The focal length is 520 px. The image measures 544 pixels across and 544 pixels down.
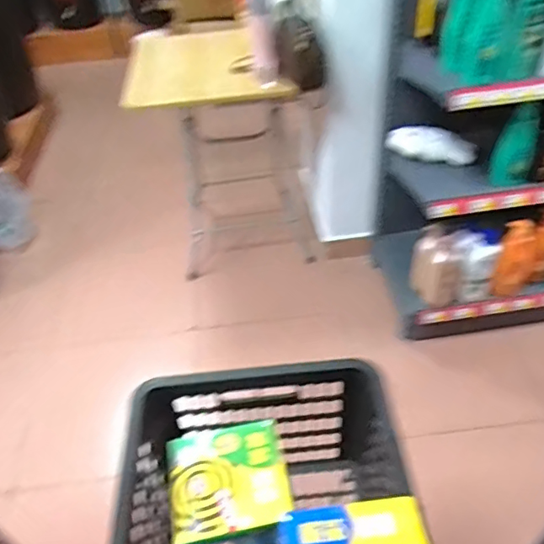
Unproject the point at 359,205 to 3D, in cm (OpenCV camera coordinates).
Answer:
(32.1, -24.7, 191.2)

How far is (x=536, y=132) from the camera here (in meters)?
1.312

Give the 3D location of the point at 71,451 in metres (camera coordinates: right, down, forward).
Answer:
(-0.581, 0.520, 1.499)

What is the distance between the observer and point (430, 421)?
1.586 metres

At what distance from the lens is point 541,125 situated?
4.436 ft

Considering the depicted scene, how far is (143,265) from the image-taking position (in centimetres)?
199.5

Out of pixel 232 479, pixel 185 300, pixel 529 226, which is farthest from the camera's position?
pixel 185 300

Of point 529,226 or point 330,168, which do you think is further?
point 330,168

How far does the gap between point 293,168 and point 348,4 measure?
0.768 m

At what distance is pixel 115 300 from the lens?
74.61 inches

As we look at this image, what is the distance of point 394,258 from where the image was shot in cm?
170.7

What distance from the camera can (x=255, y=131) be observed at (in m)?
1.975

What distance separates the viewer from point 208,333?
67.37 inches

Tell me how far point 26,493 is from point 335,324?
1009mm

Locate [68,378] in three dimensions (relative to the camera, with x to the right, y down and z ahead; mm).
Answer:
(-666, 349, 1699)

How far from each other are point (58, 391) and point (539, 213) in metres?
1.542

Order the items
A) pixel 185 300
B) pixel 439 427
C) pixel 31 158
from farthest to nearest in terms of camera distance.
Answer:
pixel 31 158
pixel 185 300
pixel 439 427

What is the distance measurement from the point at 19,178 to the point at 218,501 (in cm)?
221.3

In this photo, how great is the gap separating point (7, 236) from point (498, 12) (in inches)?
77.92

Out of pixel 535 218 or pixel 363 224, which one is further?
pixel 363 224

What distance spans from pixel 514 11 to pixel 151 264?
1.414 meters

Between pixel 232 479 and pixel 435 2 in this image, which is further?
pixel 435 2

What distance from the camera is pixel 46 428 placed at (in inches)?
61.83
